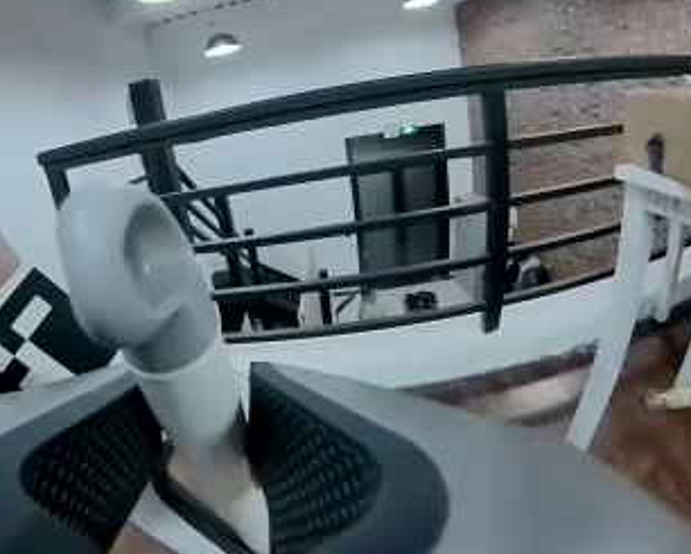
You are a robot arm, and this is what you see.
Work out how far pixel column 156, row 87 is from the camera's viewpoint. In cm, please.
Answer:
166.6 cm
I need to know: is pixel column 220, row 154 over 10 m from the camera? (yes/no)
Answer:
No
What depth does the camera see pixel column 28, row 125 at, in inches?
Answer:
69.6 in
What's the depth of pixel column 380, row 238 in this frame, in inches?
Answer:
283.5 in
